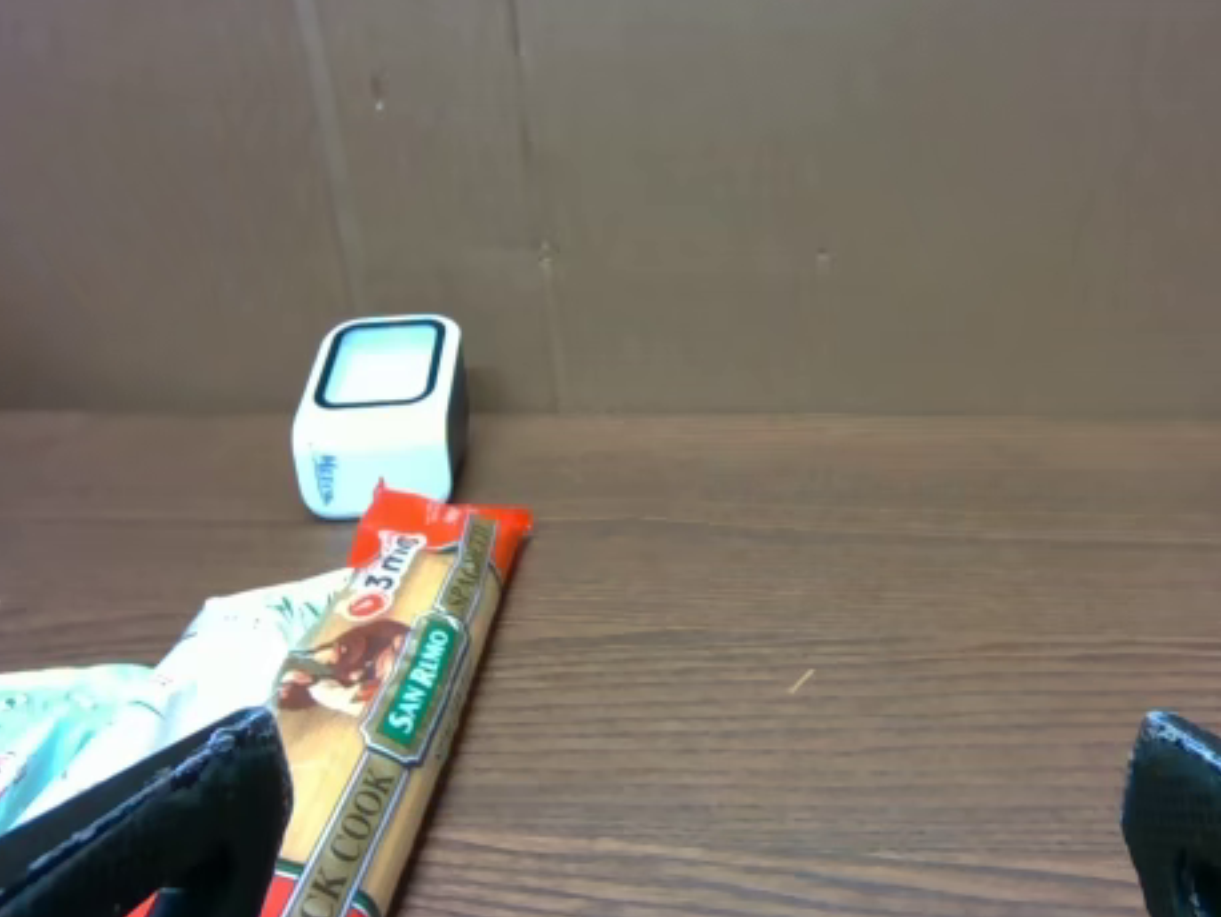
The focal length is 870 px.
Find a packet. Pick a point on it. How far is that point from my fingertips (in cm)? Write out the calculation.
Where the fingertips would meet: pixel (699, 764), depth ≈ 9.5 cm
Packet: pixel (374, 681), depth ≈ 33.1 cm
Forward = object depth - fingertip depth = 33.1 - 9.5 = 23.6 cm
Right of the fingertips ≈ -12.5 cm
Down from the fingertips ≈ 5.5 cm
Total distance = sqrt(forward^2 + right^2 + down^2) = sqrt(23.6^2 + (-12.5)^2 + 5.5^2) = 27.3 cm
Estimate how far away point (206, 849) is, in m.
0.081
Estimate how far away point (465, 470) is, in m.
0.582
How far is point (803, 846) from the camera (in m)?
0.305
